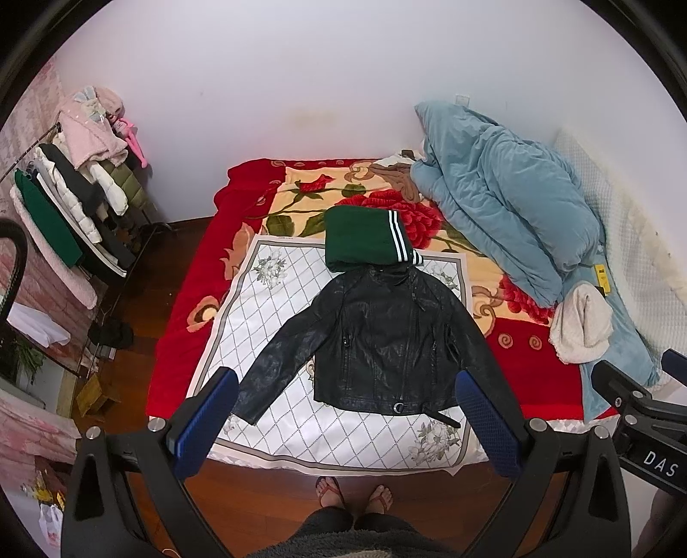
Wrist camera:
**i need the depth for the spot at (538, 273)
Use inches.**
31.6 inches

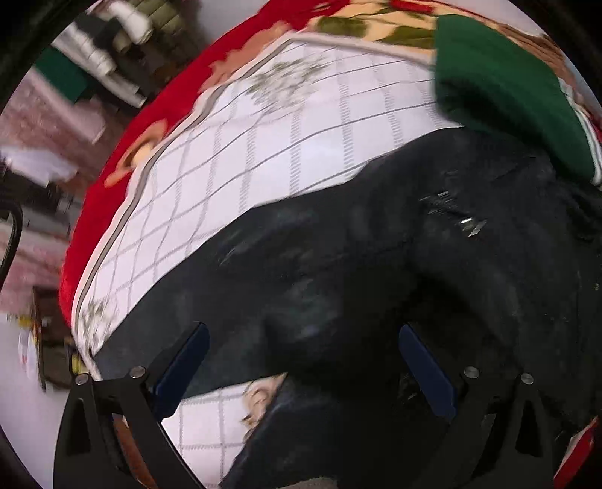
**i need the depth for the spot at (156, 249)
Use inches.**
10.0 inches

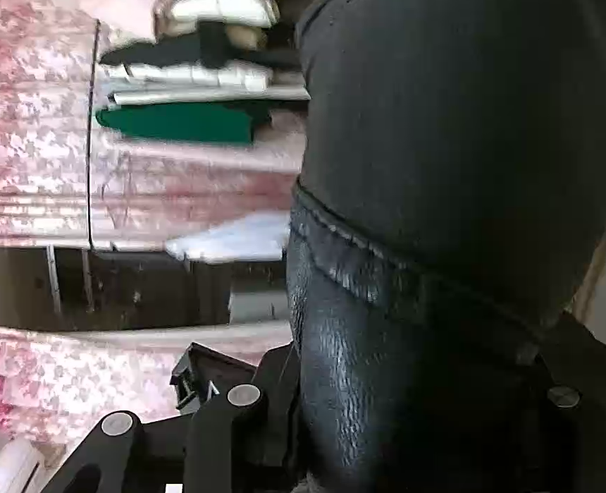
**i need the depth for the spot at (154, 201)
Use inches.**
78.4 inches

